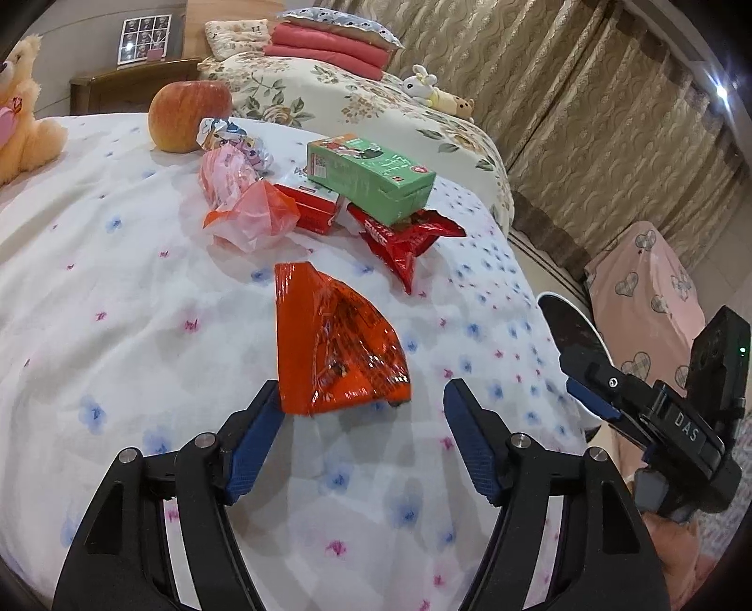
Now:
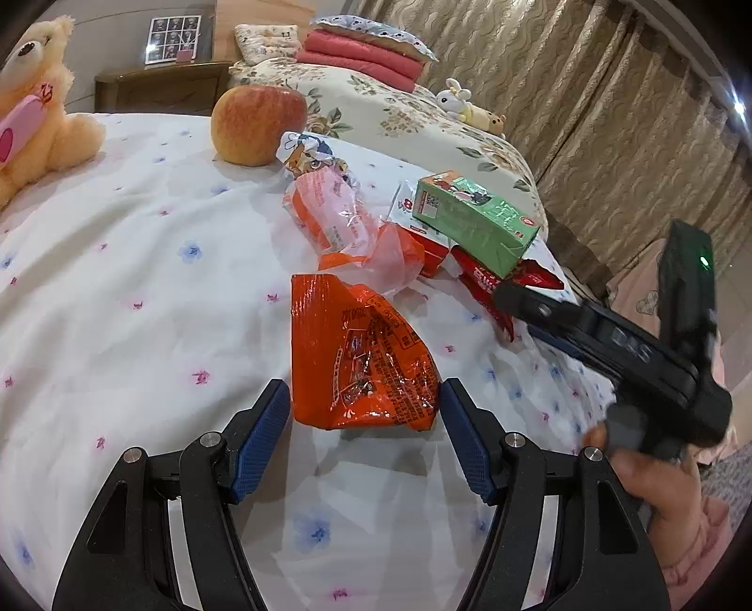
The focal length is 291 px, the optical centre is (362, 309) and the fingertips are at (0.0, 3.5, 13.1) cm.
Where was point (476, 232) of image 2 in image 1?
[359, 184]
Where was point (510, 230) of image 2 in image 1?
[387, 175]
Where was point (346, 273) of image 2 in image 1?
[220, 229]
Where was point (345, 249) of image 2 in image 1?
[219, 207]
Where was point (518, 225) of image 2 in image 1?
[402, 172]
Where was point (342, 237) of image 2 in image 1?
[221, 198]
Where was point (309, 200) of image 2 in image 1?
[207, 172]
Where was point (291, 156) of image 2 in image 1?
[206, 139]
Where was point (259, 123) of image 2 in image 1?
[183, 113]
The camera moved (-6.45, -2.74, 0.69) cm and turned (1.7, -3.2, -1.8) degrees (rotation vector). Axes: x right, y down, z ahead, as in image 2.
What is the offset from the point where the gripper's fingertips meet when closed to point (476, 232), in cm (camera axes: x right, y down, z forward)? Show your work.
In image 1: (359, 184)
Lens distortion: too large to triangulate
Depth ≈ 17.5 cm
Right of the camera ≈ 7.5 cm
Down from the camera ≈ -5.0 cm
From the fingertips = (right, down, depth) − fingertips = (7.5, -5.0, 17.5) − (0.0, 3.5, 13.1) = (7.5, -8.5, 4.4) cm
Is that point where the fingertips would close? no
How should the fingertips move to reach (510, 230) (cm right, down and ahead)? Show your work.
In image 1: (387, 175)
Lens distortion: too large to triangulate
Depth ≈ 15.9 cm
Right of the camera ≈ 9.2 cm
Down from the camera ≈ -4.9 cm
From the fingertips = (right, down, depth) − fingertips = (9.2, -4.9, 15.9) − (0.0, 3.5, 13.1) = (9.2, -8.4, 2.8) cm
Is that point where the fingertips would close? no
